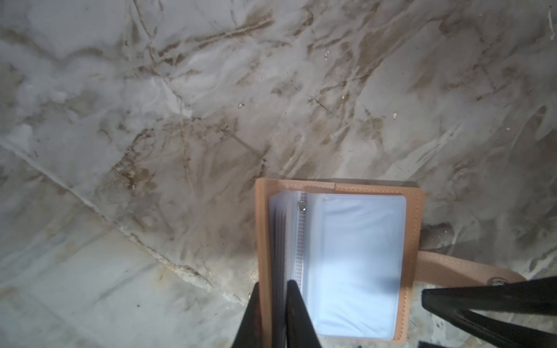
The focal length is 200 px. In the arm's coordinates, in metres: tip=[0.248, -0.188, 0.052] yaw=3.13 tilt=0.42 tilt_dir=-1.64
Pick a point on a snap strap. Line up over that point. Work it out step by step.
Snap strap: at (446, 268)
Spot straight below the gripper: (275, 291)
Offset right in the image: about 0.108 m
Offset up in the image: about -0.003 m
Image right, in the arm's axes = (cos(yaw), sin(yaw)) = (cos(3.13), sin(3.13)) = (-1.000, 0.012)
Image up, in the arm's axes = (-sin(yaw), cos(yaw)) = (-0.012, -1.000)
Move = offset right * image right + offset up * image up = 0.108 * (-1.000, 0.012) + (-0.003) * (-0.012, -1.000) = (-0.108, 0.004) m
New position = tip + move = (0.248, -0.188) + (-0.108, 0.004) = (0.140, -0.184) m
Distance to move = sqrt((-0.108)^2 + 0.004^2) = 0.108 m
Lined up already (within 0.02 m)? 0.108 >= 0.02, so no
